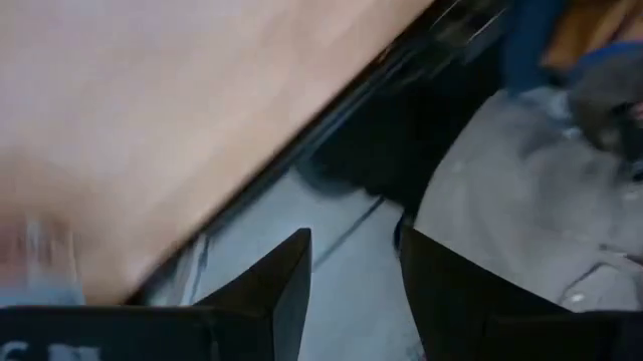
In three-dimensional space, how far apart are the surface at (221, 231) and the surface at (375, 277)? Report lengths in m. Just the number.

1.157

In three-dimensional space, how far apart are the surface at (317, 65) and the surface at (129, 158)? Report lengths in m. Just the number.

0.163

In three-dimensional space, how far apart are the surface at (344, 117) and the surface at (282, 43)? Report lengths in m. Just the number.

0.106

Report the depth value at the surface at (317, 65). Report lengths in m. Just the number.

0.275

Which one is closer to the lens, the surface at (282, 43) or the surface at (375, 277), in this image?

surface at (282, 43)

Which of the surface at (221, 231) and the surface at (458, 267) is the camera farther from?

surface at (221, 231)

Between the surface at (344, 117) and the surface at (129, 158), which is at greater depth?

surface at (344, 117)

